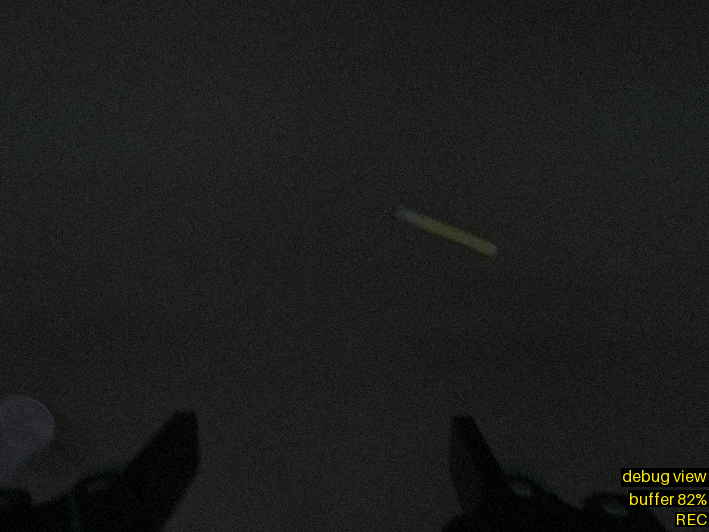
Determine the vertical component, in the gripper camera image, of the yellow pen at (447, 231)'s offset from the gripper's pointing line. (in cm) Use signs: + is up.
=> +6.2
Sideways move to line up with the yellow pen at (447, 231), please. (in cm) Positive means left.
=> -12.3
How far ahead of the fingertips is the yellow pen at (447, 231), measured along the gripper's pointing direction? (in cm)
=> 36.5
